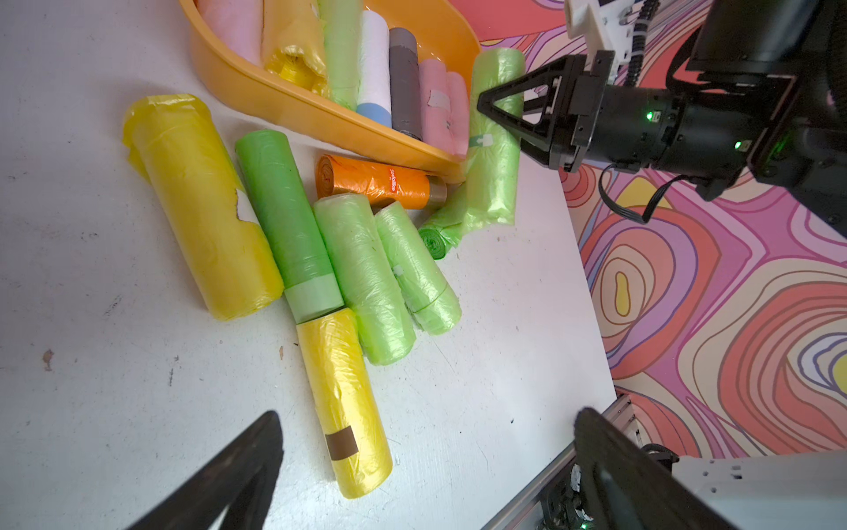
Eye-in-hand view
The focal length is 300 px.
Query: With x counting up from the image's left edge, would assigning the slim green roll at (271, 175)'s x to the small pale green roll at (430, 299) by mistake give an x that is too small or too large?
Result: Too small.
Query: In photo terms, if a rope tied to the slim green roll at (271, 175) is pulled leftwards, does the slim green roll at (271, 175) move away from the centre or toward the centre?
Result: Away from the centre.
